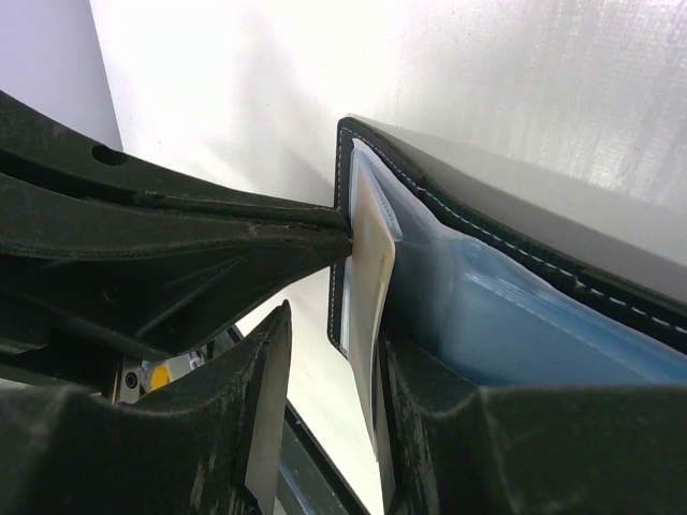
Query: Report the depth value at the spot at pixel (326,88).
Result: 15.0 centimetres
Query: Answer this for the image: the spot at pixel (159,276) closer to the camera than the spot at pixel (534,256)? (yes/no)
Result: no
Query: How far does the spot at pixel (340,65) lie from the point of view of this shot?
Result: 14.0 centimetres
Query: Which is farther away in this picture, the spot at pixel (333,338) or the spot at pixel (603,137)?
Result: the spot at pixel (333,338)
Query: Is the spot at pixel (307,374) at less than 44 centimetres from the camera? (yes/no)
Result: yes
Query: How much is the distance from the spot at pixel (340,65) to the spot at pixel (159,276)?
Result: 9.2 centimetres
